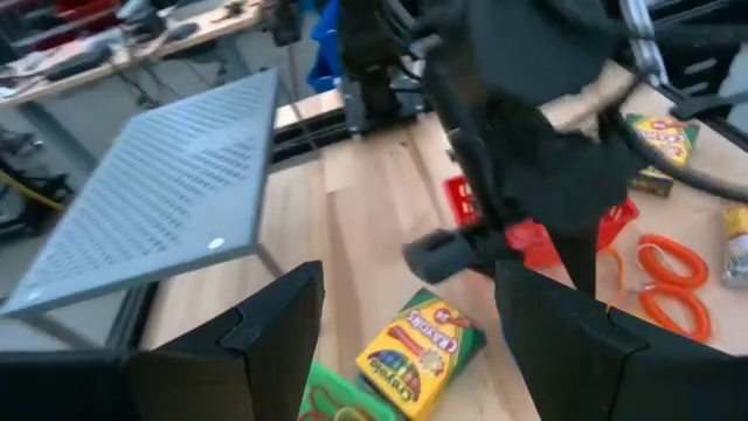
Operator: Looking down the gripper's axis, how far ahead of the tips is the yellow crayon box located at (x=422, y=350) (mm)?
Robot: 172 mm.
Operator: Tell me whether the yellow crayon box located at (x=422, y=350) is left or right of the end effector.
Robot: Right.
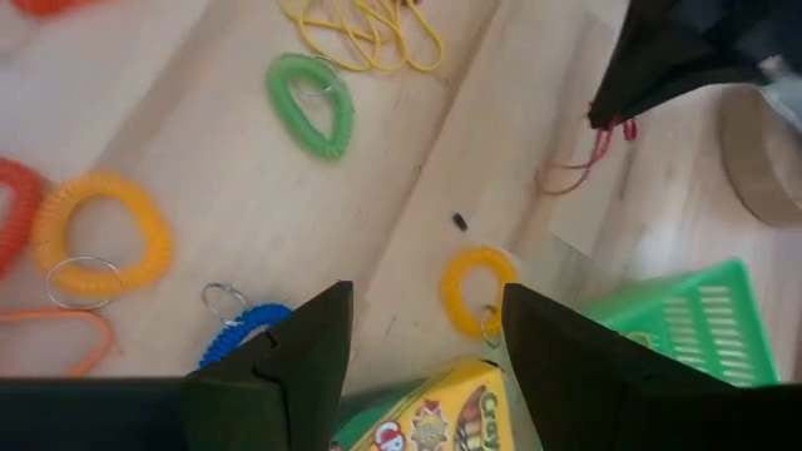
Operator: Looking down the gripper's axis, how far ahead of the tips is the green tray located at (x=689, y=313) (mm)?
Robot: 138 mm.
Operator: Tell me whether the green tray is left or right of the end effector.
Robot: Right.
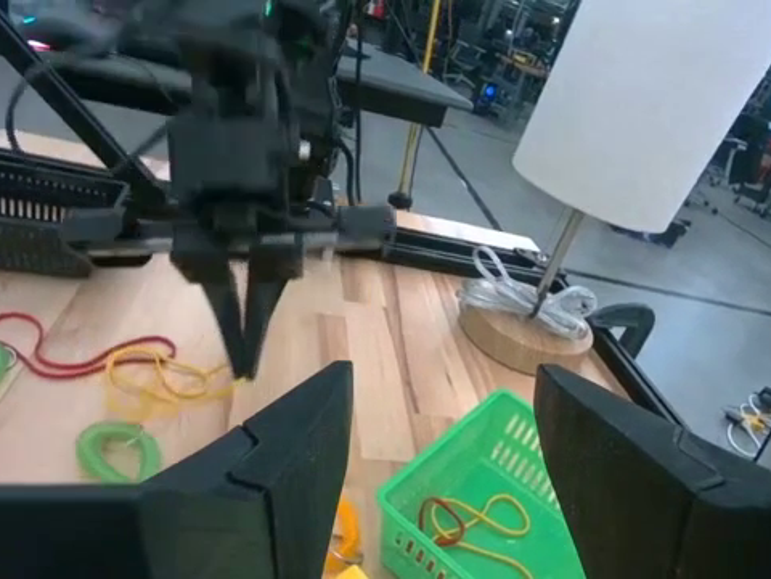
Operator: Looking down the gripper's axis, how far ahead of the tips is the green tray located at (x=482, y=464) (mm)?
Robot: 222 mm.
Operator: Tell me whether the green tray is left or right of the end effector.
Robot: Right.
